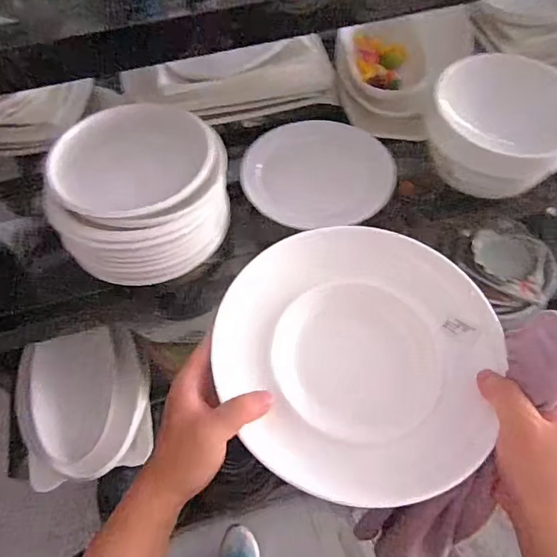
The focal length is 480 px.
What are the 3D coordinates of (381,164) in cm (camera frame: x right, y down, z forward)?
(17.2, -19.0, 79.8)

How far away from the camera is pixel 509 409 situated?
1.195ft

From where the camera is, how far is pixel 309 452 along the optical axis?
0.369m

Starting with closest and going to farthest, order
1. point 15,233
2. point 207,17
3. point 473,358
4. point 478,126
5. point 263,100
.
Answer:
point 473,358 < point 207,17 < point 478,126 < point 263,100 < point 15,233

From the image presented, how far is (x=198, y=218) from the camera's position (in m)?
0.686

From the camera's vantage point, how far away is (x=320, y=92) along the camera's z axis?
0.915 metres

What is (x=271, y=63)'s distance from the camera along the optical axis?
3.000ft

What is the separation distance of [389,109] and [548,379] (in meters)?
0.657

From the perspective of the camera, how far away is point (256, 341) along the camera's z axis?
0.427 metres

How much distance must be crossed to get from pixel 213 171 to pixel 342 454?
43.5 cm

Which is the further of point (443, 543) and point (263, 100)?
point (263, 100)

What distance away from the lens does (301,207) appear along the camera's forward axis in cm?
75.4

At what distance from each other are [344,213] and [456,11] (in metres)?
0.520

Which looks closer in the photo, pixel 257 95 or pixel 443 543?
pixel 443 543

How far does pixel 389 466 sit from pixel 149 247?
1.480ft

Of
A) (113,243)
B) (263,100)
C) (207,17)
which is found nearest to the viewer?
(207,17)

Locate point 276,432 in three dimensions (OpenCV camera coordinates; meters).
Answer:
(-0.001, 0.121, 0.375)

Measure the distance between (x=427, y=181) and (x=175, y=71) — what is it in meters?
0.533

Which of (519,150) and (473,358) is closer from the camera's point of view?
(473,358)

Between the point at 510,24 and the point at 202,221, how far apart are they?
0.766 metres

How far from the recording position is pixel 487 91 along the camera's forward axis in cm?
70.8

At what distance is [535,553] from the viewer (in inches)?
13.90

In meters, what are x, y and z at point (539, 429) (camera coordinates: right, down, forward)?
(0.191, 0.110, 0.351)
